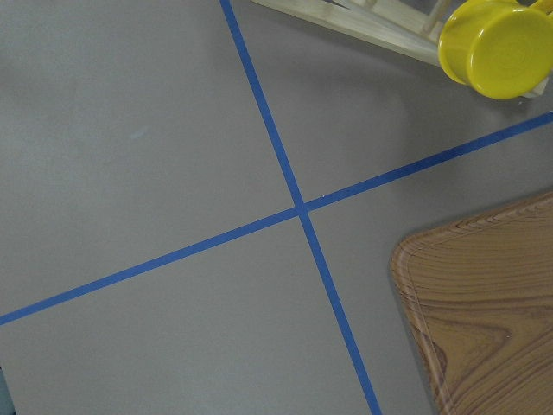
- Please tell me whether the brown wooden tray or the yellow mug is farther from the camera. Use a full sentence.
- Of the pair the brown wooden tray and the yellow mug, the one farther out is the brown wooden tray.
